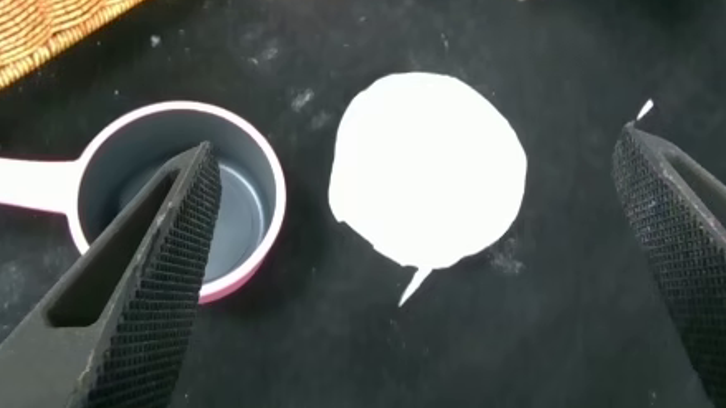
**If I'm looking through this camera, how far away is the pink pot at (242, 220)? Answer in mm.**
280 mm.

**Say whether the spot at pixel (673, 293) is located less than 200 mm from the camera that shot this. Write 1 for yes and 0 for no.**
1

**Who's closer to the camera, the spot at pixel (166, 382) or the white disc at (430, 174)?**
The spot at pixel (166, 382).

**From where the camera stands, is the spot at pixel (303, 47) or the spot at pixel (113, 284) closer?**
The spot at pixel (113, 284).

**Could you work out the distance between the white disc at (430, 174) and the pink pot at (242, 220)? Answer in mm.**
101 mm.

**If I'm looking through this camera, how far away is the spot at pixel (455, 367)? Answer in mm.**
279 mm.

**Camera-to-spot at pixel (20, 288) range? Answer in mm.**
253 mm.

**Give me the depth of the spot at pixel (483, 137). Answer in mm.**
288 mm.

